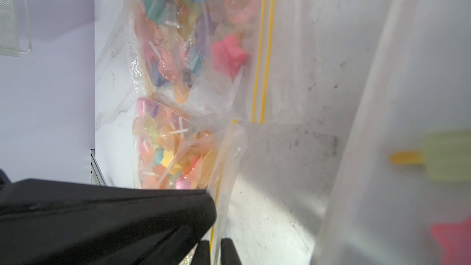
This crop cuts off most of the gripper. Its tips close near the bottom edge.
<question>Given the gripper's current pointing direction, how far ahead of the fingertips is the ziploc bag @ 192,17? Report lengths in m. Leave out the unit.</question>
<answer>0.105</answer>
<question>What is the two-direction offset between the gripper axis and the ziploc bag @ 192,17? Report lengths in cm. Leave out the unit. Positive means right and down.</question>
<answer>(-1.6, -10.2)</answer>
